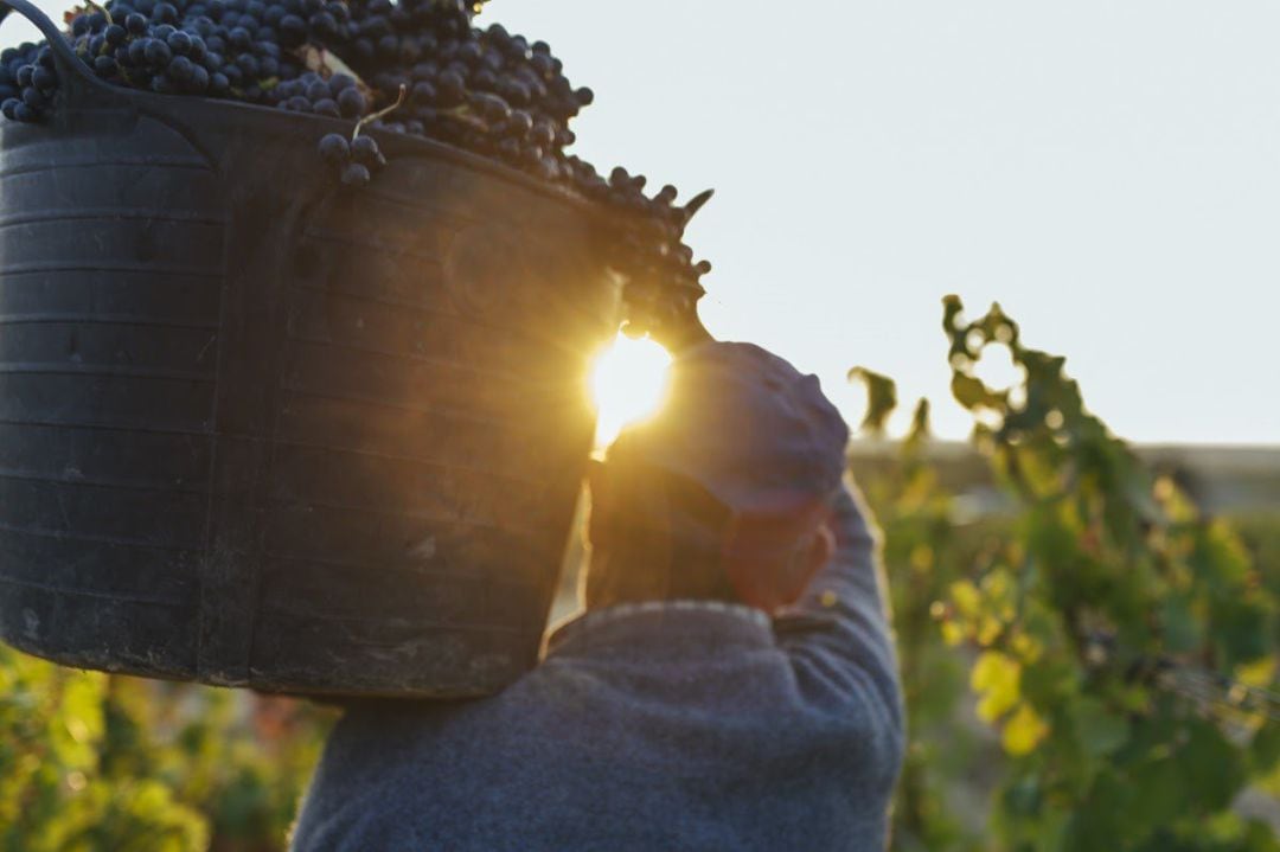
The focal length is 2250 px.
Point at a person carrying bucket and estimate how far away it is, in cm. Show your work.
Location: (671, 660)
Edges: (298, 850), (861, 501)
Apparent span = sqrt((861 - 298)**2 + (850 - 501)**2) = 662 px
Physical span ~ 54.0 cm
Depth = focal length * physical span / apparent span = 2250 * 54.0 / 662 = 183.5 cm
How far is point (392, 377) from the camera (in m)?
1.597
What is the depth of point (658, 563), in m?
1.905
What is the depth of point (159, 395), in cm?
157.4
